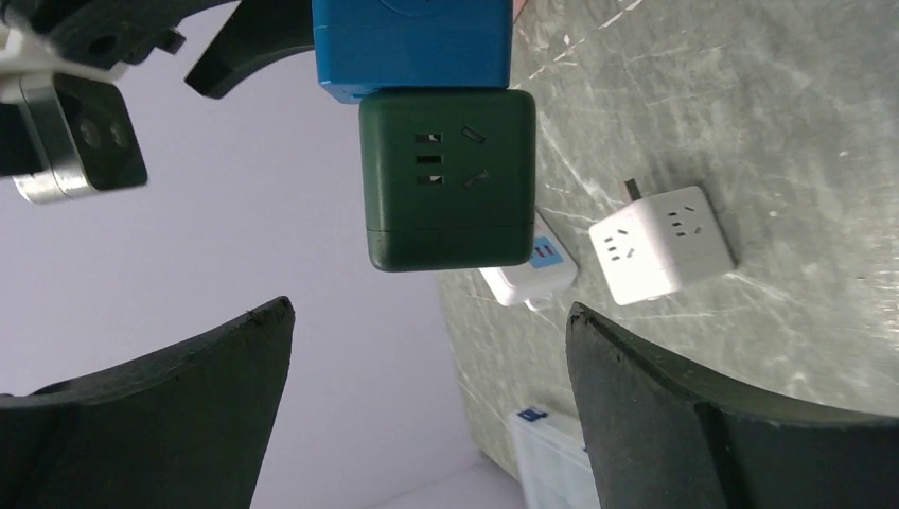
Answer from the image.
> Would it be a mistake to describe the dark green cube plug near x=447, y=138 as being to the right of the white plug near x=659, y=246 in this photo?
yes
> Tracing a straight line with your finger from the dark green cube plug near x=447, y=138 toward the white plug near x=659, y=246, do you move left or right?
right
